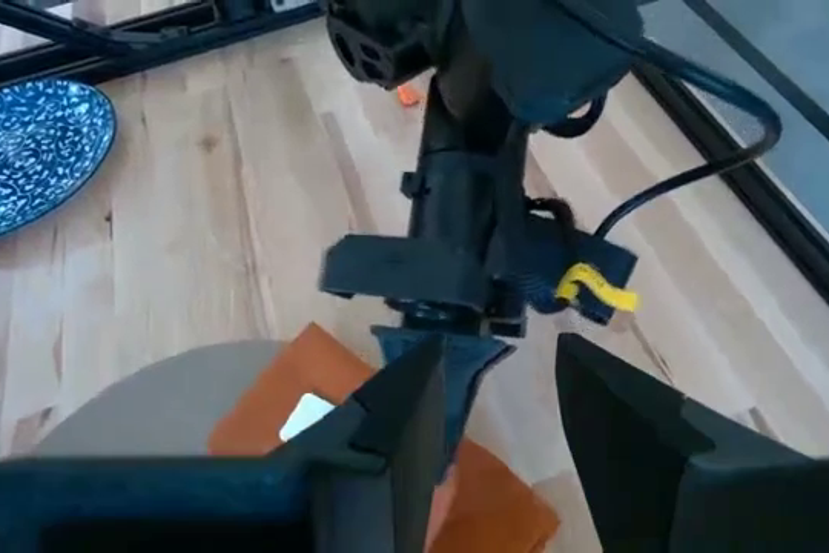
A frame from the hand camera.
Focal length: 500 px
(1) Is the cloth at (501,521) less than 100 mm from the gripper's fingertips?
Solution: No.
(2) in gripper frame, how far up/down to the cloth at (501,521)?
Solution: 202 mm down.
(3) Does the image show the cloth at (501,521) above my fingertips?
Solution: No.
